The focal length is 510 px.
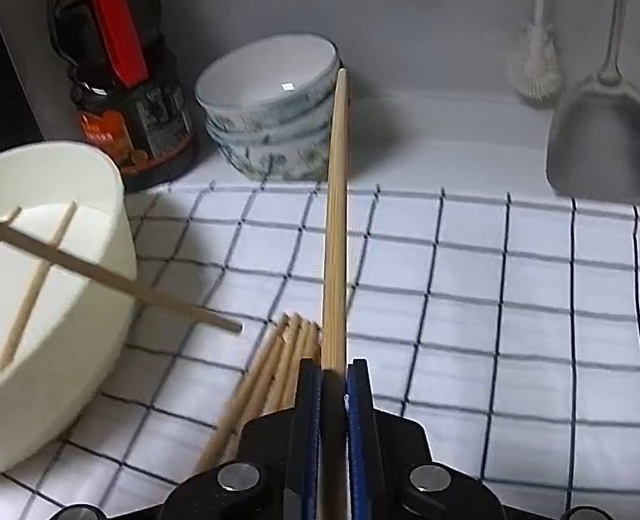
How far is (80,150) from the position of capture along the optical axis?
1.179ft

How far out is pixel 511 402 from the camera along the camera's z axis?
0.254m

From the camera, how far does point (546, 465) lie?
0.736 ft

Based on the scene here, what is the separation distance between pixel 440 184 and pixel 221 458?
0.267 m

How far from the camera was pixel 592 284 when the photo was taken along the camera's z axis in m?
0.296

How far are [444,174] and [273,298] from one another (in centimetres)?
18.3

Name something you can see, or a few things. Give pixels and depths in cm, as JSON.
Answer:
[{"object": "cream bowl", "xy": [62, 359], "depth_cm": 23.8}, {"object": "checked cloth", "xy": [576, 342], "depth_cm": 27.3}]

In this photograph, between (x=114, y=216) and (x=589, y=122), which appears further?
(x=589, y=122)

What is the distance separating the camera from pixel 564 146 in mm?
328

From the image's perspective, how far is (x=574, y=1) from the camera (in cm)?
32.8

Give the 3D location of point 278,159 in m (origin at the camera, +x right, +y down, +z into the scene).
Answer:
(-0.030, -0.074, 0.373)

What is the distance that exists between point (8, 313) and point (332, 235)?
0.284 metres

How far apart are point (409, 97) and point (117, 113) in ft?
0.828

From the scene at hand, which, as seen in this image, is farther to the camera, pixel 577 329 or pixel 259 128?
pixel 259 128

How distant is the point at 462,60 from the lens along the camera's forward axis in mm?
400

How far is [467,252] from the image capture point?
327 mm

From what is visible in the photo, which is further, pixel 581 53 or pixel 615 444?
pixel 581 53

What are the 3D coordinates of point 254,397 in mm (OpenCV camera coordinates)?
(-36, 76, 276)
